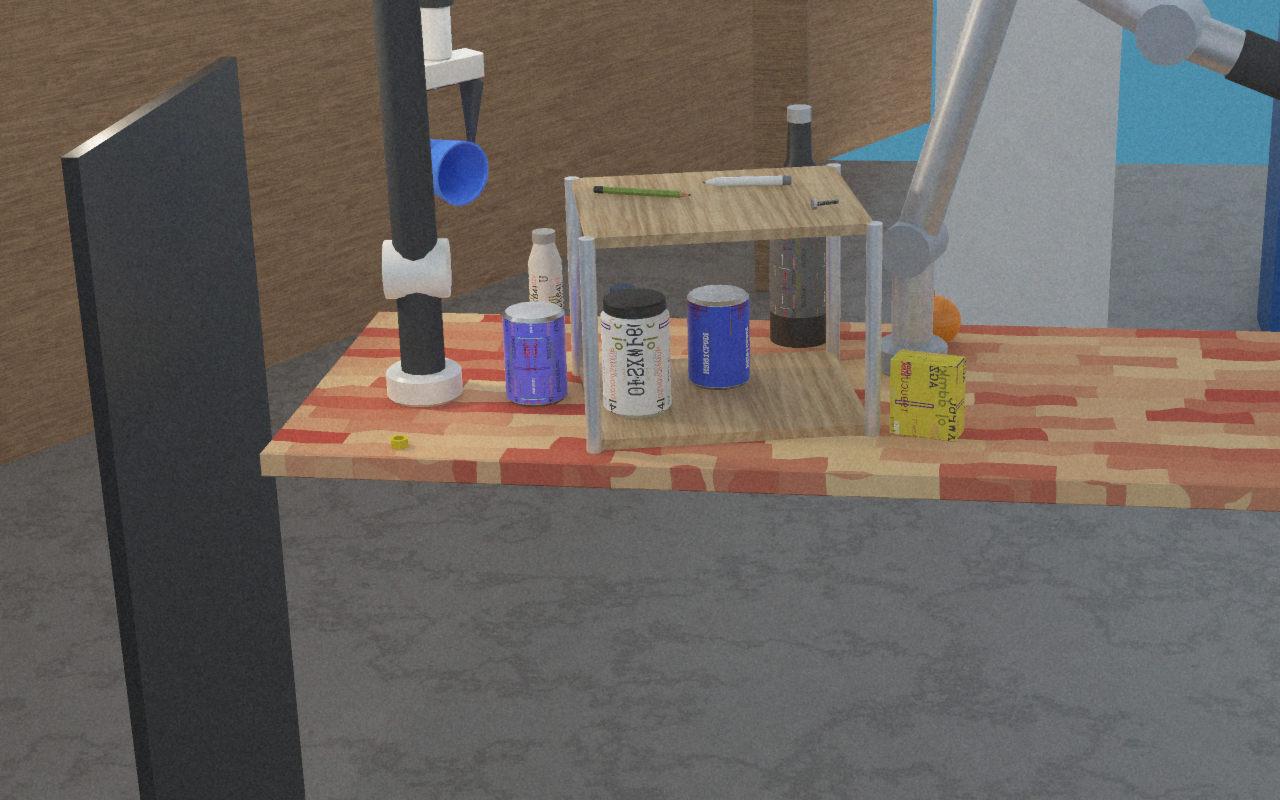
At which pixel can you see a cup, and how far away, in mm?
(458,170), 3014 mm

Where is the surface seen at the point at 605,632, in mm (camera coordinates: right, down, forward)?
(-63, 424, 3988)

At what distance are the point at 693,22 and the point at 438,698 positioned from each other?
318.2 centimetres

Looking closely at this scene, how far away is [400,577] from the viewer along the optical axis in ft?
13.89

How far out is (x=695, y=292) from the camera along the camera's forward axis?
258.8cm

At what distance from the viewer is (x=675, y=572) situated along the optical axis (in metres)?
4.22

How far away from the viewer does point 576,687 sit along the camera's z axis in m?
3.79

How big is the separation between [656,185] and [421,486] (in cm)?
219.3

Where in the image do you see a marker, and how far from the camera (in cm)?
(749, 181), 254.4 cm

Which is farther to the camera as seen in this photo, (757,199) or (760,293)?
(760,293)

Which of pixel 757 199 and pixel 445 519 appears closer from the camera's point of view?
pixel 757 199

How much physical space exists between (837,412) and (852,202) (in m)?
0.24

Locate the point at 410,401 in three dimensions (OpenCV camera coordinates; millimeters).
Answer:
(-273, 2, 2595)

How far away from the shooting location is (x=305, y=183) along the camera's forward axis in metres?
5.38

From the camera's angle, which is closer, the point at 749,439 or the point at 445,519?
the point at 749,439

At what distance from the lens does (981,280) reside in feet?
15.36

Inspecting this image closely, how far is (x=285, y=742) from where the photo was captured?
10.341 feet

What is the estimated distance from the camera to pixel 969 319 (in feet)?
15.47

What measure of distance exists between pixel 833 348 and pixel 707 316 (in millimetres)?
220
